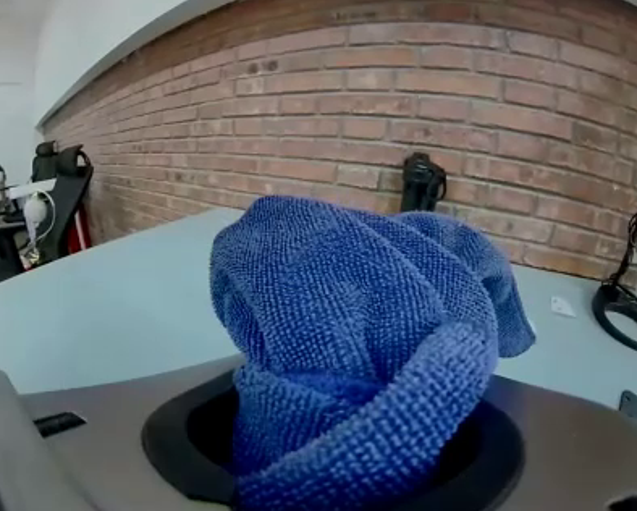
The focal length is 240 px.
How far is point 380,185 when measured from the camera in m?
0.561

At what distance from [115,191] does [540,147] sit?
6.229ft

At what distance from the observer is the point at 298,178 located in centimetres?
65.7

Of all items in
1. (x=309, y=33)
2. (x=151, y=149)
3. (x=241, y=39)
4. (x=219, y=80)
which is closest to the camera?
(x=309, y=33)

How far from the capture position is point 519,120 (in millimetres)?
369

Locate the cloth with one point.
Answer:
[361,317]

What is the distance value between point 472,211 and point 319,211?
545mm

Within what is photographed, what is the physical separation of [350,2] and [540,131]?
1.794 ft

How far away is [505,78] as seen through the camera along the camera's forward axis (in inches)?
13.73

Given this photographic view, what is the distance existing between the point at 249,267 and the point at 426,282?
0.166 ft

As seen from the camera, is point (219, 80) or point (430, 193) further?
point (219, 80)

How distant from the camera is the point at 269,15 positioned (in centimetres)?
50.6

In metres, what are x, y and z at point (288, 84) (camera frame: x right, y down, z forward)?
(-0.088, -0.458, 0.567)

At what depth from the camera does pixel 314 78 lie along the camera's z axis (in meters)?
0.532

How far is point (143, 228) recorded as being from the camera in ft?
3.797

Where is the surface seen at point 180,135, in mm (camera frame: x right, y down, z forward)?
(-537, -446, 805)

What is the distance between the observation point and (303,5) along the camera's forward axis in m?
0.461

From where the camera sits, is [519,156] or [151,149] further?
[151,149]
